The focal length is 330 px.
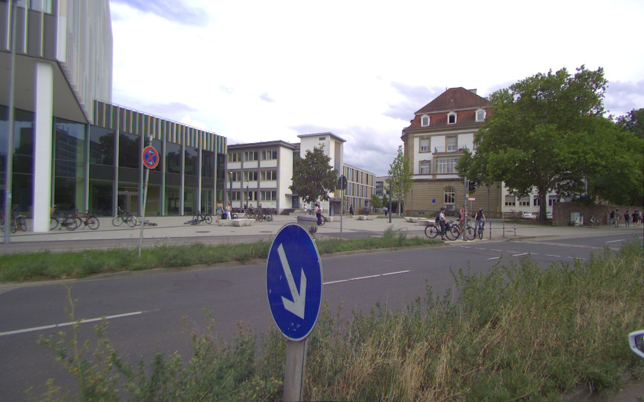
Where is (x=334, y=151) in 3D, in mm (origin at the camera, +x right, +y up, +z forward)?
(1677, 8562, 56347)

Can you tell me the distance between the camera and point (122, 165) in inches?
1245

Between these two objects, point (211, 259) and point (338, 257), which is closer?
point (211, 259)

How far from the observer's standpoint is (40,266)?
23.6 ft

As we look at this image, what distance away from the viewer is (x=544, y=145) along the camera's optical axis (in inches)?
1246

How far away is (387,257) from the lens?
34.0ft

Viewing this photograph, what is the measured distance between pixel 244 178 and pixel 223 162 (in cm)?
546

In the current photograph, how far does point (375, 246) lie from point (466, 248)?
11.8 ft

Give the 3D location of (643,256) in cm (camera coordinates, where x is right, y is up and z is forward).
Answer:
(597, -95, 619)

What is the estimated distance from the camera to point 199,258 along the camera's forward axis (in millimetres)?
9020

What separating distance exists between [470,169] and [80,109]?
127 feet

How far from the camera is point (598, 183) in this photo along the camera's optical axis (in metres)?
60.7

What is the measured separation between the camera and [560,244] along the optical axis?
1438 centimetres

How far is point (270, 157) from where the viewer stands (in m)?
53.2

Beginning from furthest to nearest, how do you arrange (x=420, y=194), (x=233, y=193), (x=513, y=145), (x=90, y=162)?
(x=233, y=193) → (x=420, y=194) → (x=513, y=145) → (x=90, y=162)

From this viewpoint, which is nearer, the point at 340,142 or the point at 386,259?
the point at 386,259

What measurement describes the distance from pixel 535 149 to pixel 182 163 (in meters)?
37.1

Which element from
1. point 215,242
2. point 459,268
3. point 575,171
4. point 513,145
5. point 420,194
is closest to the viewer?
point 459,268

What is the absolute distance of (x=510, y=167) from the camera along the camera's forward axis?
35099 mm

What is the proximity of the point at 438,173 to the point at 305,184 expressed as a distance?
3652 cm

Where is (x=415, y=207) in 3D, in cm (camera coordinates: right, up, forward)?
(1531, -68, 5547)

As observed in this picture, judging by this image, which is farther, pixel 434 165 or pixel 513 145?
pixel 434 165

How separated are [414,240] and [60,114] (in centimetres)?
2895
